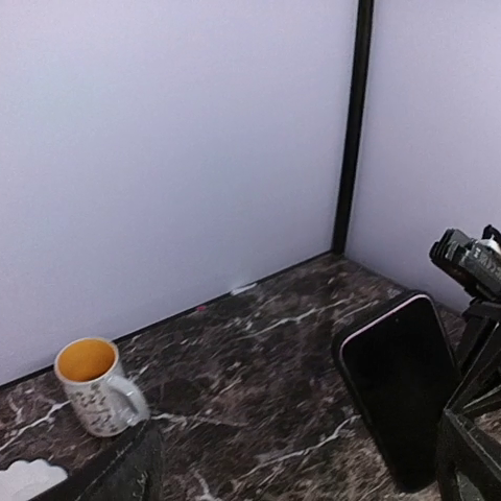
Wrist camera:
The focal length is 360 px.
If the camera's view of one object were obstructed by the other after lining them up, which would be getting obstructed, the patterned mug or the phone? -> the patterned mug
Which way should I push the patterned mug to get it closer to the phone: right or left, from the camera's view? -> right
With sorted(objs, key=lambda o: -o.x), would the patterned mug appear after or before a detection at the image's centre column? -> after
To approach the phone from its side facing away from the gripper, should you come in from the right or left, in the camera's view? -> right
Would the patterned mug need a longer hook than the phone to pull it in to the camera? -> yes
